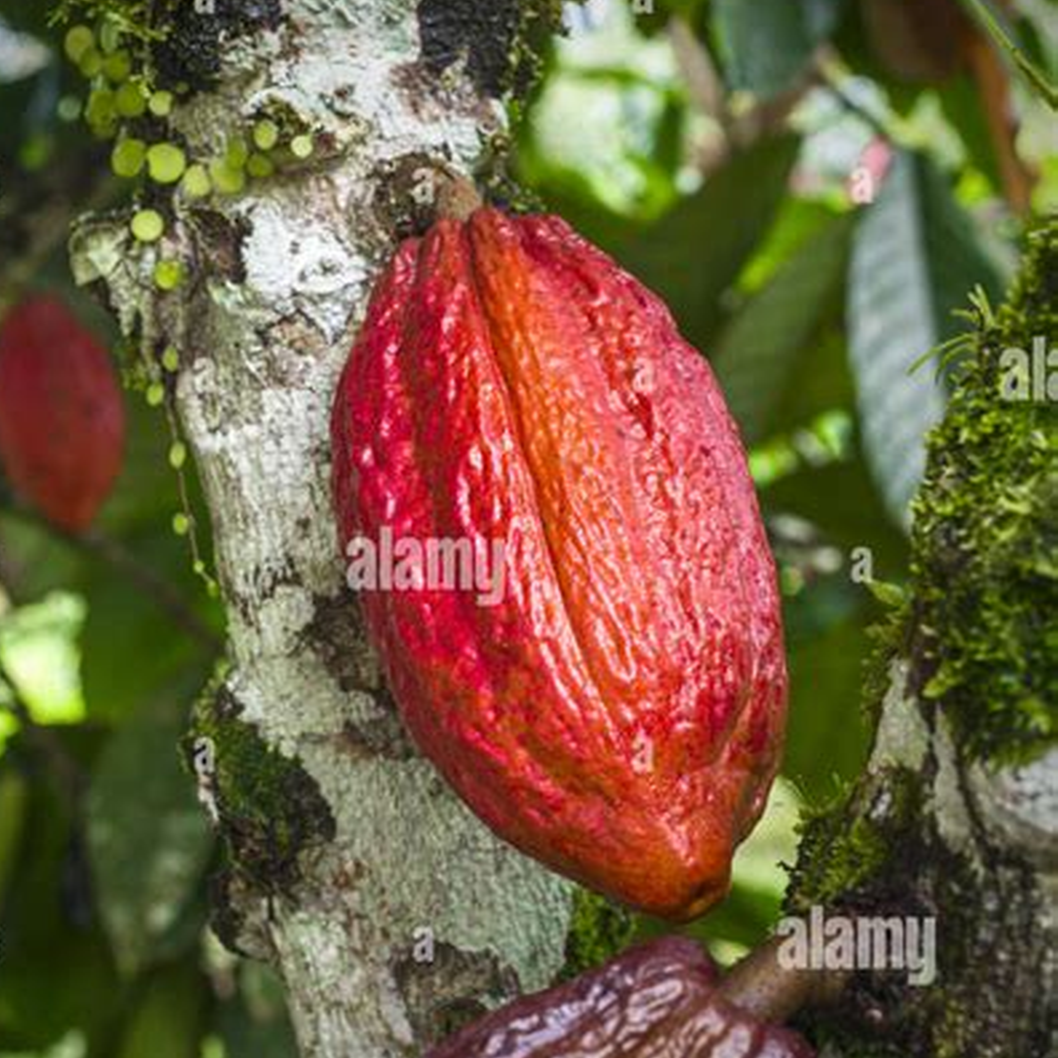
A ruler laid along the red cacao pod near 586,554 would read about 17.7 cm.
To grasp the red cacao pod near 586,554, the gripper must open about 9.8 cm.
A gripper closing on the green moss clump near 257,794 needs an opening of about 2.4 cm.
